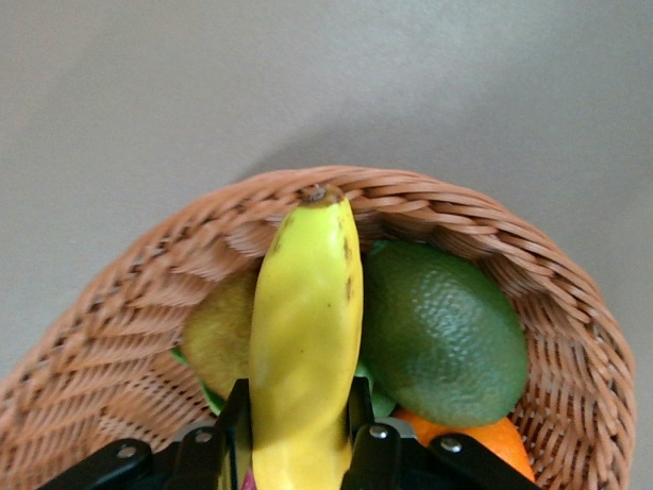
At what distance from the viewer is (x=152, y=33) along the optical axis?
198mm

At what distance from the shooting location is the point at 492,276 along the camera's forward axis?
17.2 cm

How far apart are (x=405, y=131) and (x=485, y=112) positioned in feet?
0.132

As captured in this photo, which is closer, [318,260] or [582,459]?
[318,260]

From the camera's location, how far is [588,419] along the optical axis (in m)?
0.171

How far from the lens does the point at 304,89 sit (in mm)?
202

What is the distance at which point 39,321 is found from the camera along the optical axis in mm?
226

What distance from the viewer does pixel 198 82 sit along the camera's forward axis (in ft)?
0.662

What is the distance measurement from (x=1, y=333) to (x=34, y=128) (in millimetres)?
116

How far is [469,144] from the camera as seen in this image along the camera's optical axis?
0.205 meters

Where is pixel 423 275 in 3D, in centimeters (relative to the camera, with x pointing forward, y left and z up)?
(15.8, -3.7, -1.2)

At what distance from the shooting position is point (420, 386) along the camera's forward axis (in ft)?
0.515

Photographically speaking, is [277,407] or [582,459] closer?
[277,407]

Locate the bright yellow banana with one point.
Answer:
(304,343)

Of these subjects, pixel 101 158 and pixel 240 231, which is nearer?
pixel 240 231

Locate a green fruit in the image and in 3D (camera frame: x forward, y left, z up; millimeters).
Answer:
[441, 334], at (153, -43, -33)

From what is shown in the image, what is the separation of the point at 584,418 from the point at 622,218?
10.6cm

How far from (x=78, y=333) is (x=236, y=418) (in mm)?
83

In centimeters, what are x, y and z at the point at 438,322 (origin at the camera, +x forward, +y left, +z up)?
(15.3, -4.2, -2.9)

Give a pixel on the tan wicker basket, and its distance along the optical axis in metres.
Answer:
(91, 334), 0.167 metres
